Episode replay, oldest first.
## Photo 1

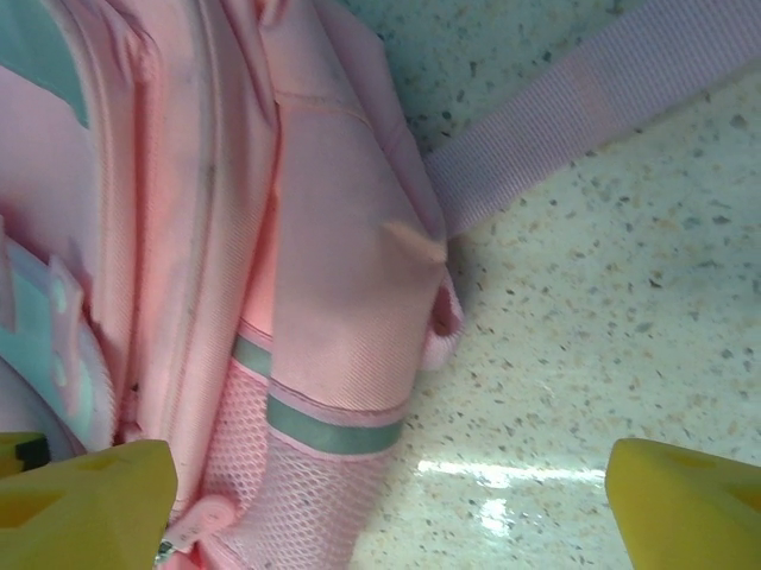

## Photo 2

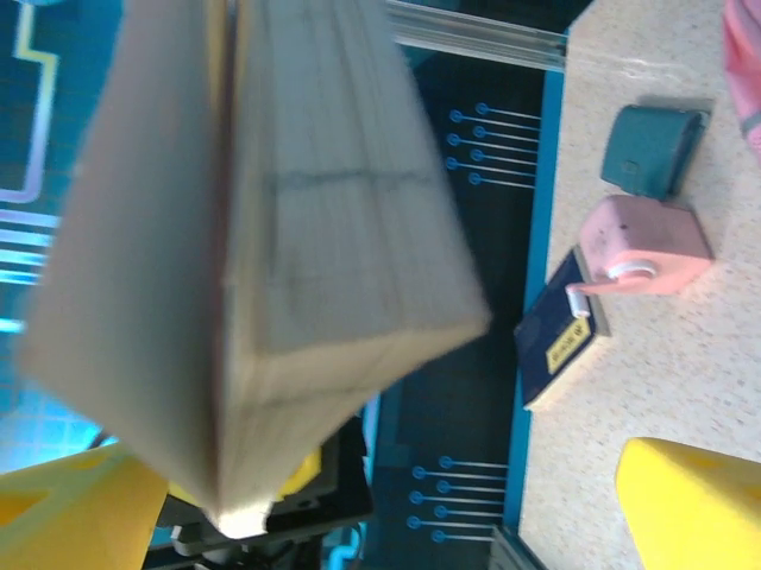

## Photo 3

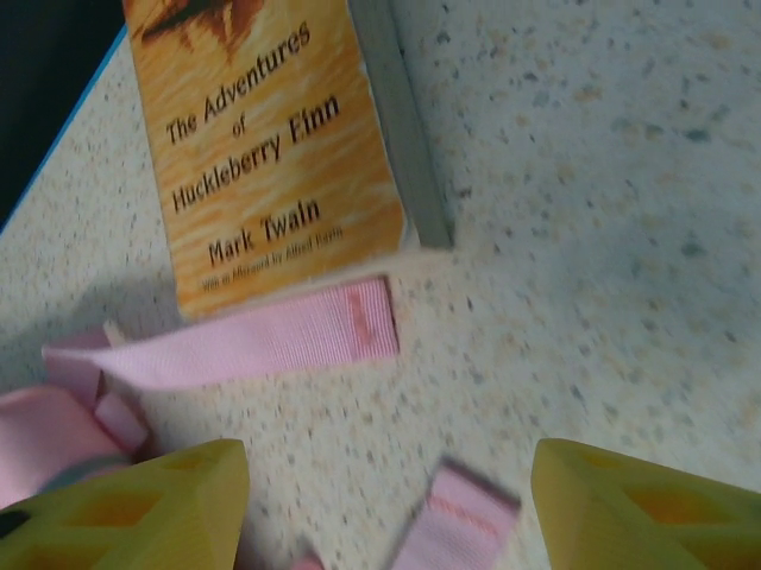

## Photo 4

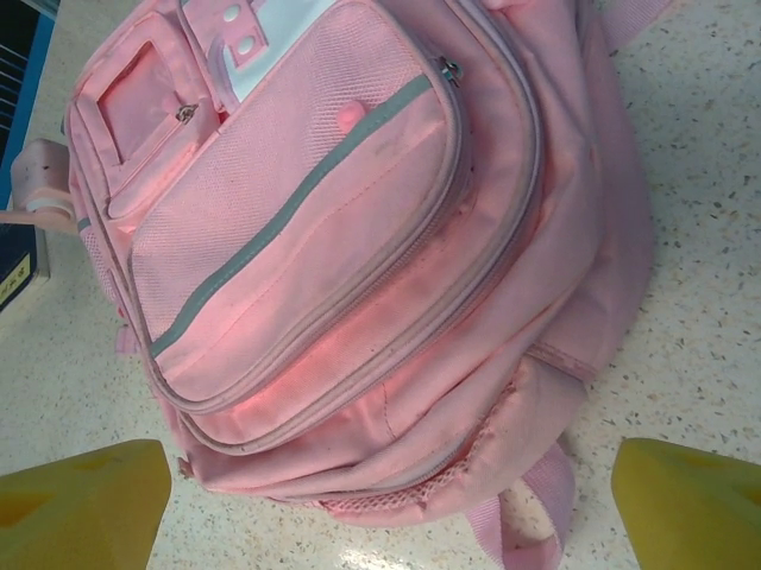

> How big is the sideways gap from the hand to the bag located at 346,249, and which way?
1.7 centimetres left
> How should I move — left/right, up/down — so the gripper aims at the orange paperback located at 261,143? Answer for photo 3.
3.9 centimetres left, 4.9 centimetres up
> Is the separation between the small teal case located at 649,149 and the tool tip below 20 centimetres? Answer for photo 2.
nope
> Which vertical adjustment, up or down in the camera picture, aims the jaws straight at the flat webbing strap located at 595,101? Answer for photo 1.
up
